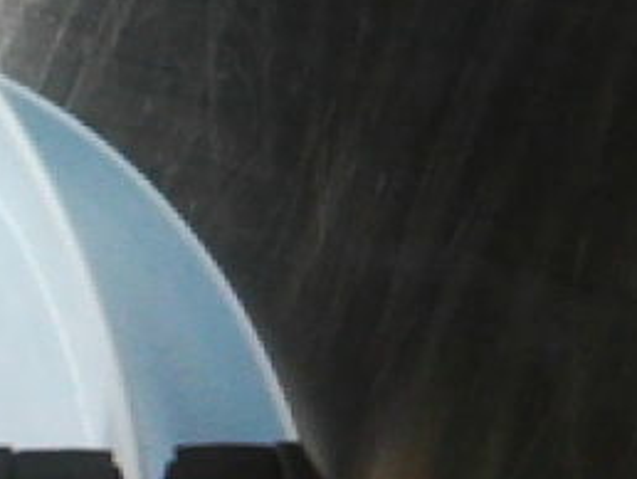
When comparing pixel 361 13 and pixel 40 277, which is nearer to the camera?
pixel 40 277

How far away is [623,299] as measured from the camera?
0.20m

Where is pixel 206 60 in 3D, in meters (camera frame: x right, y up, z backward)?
(-0.020, 0.032, -0.213)

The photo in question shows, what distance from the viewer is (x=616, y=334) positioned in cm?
19.8

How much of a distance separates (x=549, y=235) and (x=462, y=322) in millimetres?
20

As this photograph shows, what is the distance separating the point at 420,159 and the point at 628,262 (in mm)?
36

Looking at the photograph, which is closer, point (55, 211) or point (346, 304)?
point (55, 211)

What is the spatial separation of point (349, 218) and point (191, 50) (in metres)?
0.04

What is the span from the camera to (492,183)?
0.669 ft

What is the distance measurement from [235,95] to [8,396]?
89mm

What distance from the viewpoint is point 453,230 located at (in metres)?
0.20

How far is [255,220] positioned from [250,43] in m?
0.03

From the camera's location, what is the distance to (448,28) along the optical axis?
8.30 inches

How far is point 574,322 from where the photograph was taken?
198 mm

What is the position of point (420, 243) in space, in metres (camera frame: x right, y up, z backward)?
(0.016, 0.000, -0.202)

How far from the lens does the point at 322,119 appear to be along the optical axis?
0.21 m

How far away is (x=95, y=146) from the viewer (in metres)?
0.21

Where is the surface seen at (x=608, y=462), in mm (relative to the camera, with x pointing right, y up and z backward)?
(43, -34, -193)

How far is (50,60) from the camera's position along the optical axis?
0.22 meters

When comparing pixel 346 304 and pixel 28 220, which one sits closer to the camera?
pixel 28 220

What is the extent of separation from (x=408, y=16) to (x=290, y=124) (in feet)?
0.09
